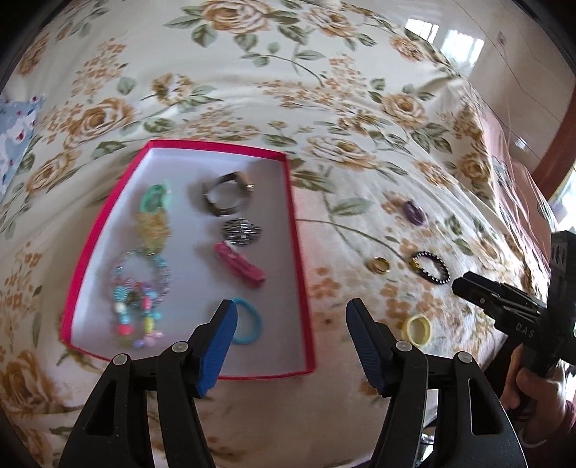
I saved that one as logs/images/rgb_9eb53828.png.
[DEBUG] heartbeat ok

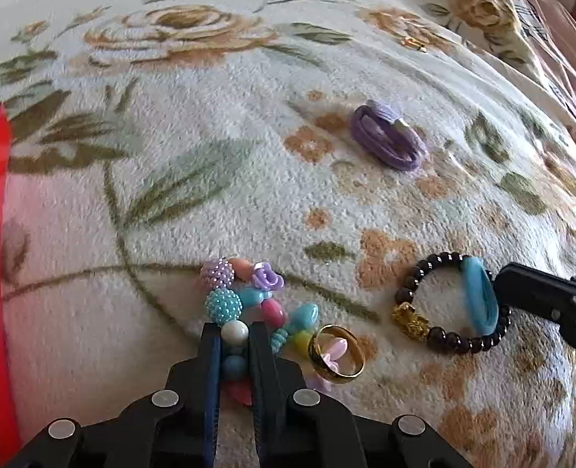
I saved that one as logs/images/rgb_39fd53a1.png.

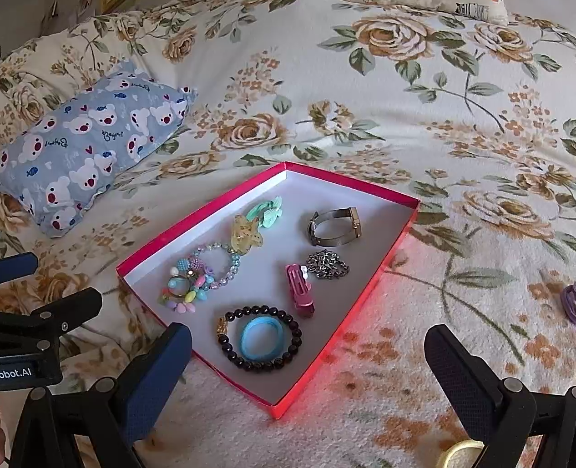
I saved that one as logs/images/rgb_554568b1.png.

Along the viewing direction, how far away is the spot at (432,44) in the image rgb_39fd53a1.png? About 328 mm
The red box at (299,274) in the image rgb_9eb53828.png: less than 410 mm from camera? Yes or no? Yes
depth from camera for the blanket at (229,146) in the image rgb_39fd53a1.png About 170 mm
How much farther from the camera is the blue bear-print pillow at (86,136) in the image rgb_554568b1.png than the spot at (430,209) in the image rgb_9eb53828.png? 104 mm
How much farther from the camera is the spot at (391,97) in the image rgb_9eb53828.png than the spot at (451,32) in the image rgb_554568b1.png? 156 mm
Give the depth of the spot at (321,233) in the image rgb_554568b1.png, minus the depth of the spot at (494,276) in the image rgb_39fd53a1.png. 144 mm
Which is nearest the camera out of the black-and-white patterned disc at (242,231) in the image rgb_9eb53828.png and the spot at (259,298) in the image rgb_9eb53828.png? The spot at (259,298) in the image rgb_9eb53828.png
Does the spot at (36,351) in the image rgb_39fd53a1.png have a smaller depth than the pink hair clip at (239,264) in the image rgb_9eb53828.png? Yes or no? Yes
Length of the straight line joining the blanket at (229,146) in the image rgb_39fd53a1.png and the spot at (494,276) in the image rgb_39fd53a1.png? About 158 mm
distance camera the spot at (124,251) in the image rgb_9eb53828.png About 188 mm
